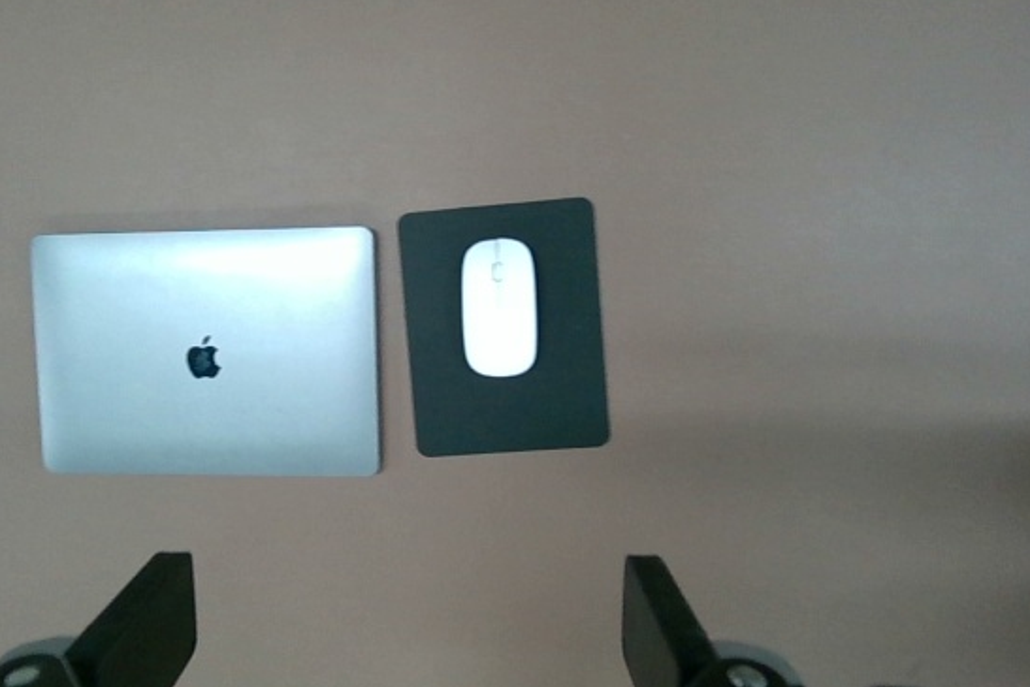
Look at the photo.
To have a horizontal scan of the image reach the silver laptop before the mouse, should it begin at the left or right edge? Left.
Which of the mouse or the silver laptop would a compact lightbox more easily hold for photographing? The mouse.
Exchanging the silver laptop with the mouse, does the silver laptop travel toward the image's right or left side? Right.
Suppose the mouse exactly fills one box and the silver laptop exactly fills another. Which box holds the silver laptop, the bigger box or the smaller box? The bigger box.
